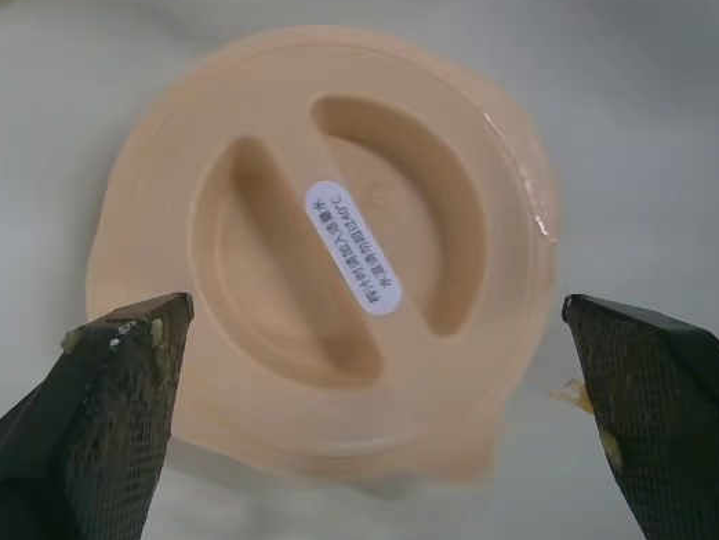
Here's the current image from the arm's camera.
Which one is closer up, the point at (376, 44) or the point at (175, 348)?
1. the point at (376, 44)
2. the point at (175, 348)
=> 2.
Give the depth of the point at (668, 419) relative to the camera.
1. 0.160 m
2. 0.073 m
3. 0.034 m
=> 2.
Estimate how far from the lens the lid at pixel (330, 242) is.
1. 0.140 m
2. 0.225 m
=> 1.
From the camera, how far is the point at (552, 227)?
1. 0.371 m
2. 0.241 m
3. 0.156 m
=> 3.
